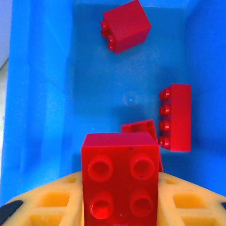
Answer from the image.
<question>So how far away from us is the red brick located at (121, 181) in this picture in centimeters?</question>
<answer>7.3 cm</answer>
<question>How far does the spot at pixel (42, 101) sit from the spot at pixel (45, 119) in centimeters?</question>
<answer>1.4 cm</answer>
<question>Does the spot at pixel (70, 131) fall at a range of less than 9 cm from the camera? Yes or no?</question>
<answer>No</answer>
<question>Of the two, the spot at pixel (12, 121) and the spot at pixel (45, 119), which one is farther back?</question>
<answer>The spot at pixel (45, 119)</answer>
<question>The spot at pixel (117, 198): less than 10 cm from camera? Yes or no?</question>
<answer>Yes</answer>
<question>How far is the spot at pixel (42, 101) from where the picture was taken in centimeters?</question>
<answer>11.6 cm</answer>
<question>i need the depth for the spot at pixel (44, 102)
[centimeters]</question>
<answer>11.9 cm</answer>
